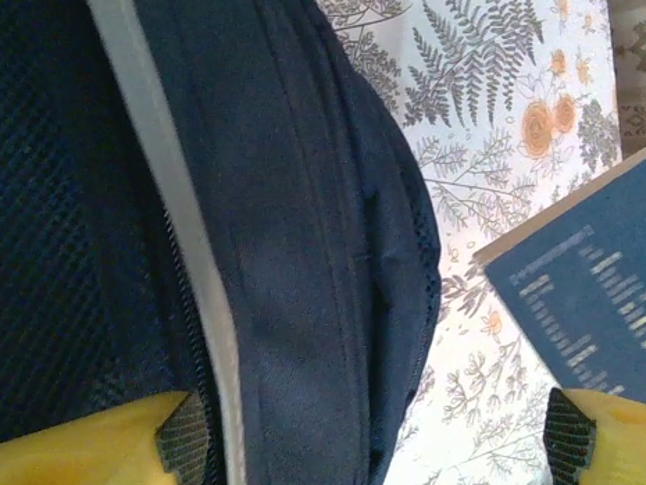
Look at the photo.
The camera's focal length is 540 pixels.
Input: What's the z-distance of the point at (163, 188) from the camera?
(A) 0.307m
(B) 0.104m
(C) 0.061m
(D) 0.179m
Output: B
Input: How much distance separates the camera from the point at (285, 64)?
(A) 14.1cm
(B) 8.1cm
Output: A
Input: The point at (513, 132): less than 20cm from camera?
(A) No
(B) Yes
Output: A
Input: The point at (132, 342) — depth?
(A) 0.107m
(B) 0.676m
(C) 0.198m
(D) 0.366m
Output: A
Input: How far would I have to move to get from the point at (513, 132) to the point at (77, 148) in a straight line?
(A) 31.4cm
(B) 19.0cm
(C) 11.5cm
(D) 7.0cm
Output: A
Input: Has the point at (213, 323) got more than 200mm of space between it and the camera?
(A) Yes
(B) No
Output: B
